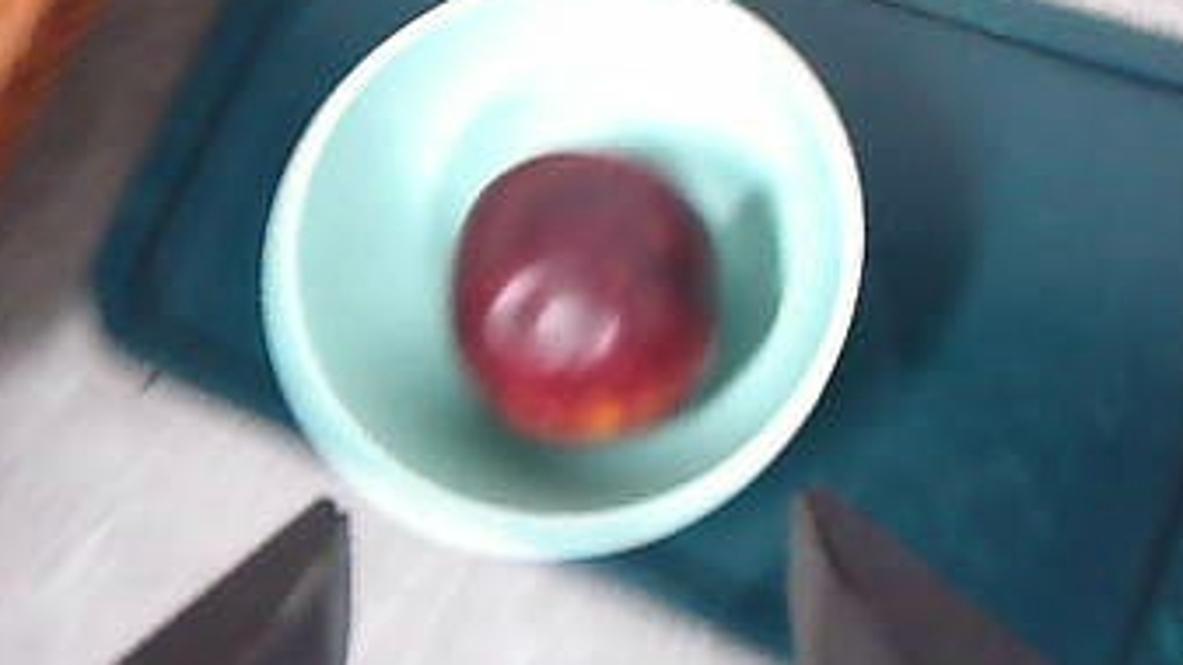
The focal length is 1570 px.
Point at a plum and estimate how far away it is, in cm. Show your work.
Pixel: (589, 292)
Edges: (572, 156), (594, 438)
Span in pixels = √((594 - 572)² + (438 - 156)²) = 283 px
Real span ≈ 5.7 cm
Distance from the camera = focal length × real span / span in pixels = 1570 × 5.7 / 283 = 31.6 cm
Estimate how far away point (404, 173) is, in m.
0.350
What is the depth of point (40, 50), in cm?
39.3
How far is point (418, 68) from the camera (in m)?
0.341
